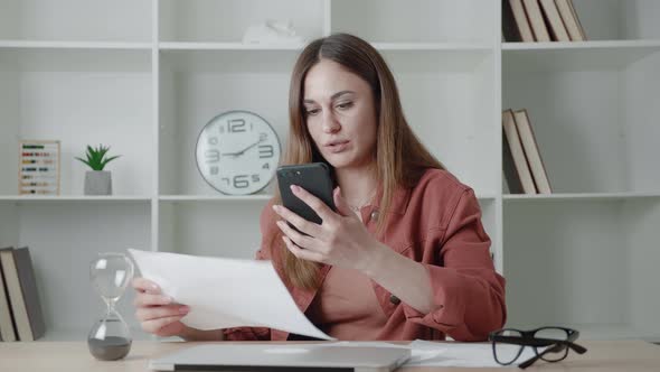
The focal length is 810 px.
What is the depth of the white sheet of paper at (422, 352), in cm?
120.1
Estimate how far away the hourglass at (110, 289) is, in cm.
123.2
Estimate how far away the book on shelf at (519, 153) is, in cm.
263.1
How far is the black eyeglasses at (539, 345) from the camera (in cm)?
117.0
